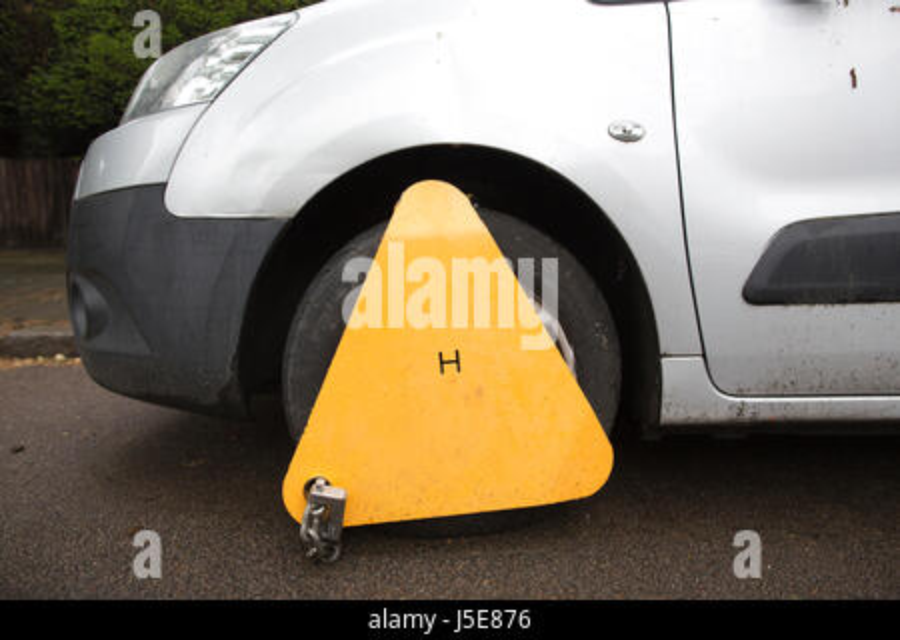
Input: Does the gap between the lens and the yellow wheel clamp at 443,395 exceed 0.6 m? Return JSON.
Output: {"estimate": true}
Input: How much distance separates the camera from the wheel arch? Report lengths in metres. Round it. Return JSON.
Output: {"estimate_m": 1.6}
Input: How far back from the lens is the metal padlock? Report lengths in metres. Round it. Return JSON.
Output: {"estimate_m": 1.4}
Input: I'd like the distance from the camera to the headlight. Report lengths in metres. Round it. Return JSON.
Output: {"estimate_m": 1.5}
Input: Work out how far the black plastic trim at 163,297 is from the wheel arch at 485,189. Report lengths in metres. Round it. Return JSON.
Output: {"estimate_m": 0.7}
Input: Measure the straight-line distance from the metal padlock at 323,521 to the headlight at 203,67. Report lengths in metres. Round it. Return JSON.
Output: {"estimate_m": 0.9}
